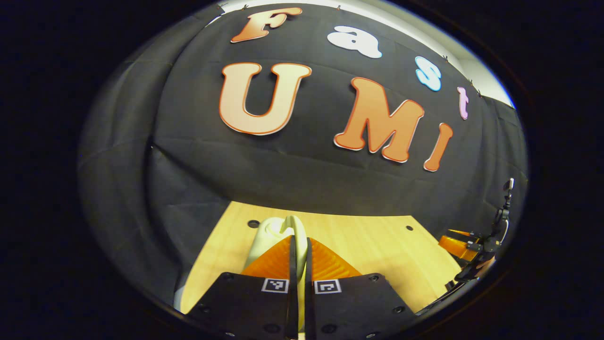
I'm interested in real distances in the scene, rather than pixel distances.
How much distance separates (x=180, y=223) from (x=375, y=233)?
1.02 meters

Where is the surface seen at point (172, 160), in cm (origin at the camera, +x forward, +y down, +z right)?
(50.6, -6.6, -59.4)

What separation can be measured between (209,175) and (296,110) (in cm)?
48.8

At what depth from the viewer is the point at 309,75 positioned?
0.42 m

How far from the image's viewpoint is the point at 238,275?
2.47 inches

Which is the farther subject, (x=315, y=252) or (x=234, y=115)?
(x=234, y=115)

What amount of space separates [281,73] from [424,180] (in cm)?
87.5

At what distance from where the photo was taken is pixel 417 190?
25.40 inches

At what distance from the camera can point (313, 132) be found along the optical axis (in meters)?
0.52

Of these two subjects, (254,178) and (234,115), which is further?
(254,178)

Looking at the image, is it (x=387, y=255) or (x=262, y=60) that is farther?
(x=387, y=255)

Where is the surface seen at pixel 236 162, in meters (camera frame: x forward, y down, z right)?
(0.575, -0.047, -0.266)

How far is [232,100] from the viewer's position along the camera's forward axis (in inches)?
17.94

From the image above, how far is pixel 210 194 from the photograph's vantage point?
2.145 ft

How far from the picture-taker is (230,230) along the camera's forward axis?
52.0 cm

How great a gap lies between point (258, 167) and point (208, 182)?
27.3 centimetres

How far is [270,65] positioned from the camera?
40.3 cm
